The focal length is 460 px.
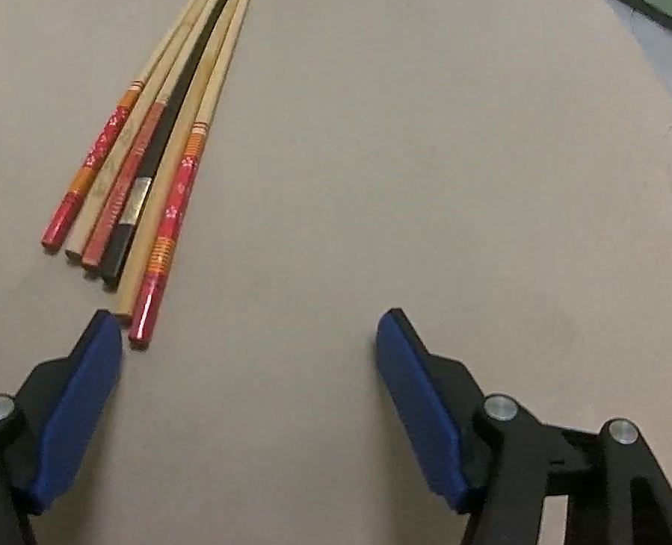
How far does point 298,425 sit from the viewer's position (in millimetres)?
116

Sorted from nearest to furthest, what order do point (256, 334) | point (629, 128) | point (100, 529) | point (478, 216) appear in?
1. point (100, 529)
2. point (256, 334)
3. point (478, 216)
4. point (629, 128)

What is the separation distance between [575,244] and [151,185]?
0.155 meters

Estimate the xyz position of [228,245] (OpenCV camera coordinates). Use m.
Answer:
(-0.034, -0.008, 0.142)

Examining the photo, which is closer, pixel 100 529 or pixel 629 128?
pixel 100 529

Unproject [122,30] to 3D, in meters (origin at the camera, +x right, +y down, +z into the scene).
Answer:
(-0.114, -0.131, 0.204)

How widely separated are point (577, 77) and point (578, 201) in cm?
9.8

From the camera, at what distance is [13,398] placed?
0.231 ft

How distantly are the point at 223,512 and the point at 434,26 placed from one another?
0.797 ft

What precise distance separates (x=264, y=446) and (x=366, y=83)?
0.152 meters

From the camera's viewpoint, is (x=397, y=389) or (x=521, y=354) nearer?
(x=397, y=389)

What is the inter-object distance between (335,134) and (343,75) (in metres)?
0.041

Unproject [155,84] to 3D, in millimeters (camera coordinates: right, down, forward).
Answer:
(-77, -81, 175)

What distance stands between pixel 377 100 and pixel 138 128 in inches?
3.92

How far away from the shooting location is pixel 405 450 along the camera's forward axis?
11.5cm

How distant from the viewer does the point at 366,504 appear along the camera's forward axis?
0.107 metres

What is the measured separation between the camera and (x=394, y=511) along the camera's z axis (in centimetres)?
10.7

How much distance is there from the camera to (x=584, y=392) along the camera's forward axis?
0.126 metres

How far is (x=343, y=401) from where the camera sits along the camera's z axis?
121 millimetres

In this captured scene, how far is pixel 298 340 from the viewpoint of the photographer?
12.9cm

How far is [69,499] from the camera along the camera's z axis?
0.317ft

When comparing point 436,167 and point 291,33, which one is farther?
point 291,33

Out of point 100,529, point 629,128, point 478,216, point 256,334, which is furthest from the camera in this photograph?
point 629,128
